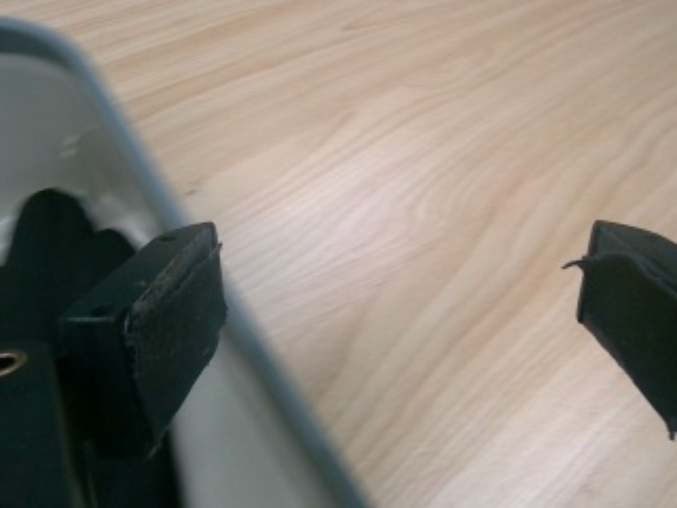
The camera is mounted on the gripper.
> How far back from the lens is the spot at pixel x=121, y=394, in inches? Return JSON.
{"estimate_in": 2.7}
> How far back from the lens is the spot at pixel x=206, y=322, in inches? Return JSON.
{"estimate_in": 3.6}
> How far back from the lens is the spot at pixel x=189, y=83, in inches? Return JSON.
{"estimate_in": 10.7}
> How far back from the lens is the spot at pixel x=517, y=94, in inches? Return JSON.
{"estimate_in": 11.8}
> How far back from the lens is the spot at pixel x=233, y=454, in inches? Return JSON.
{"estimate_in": 7.3}
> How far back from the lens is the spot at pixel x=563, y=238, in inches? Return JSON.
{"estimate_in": 9.8}
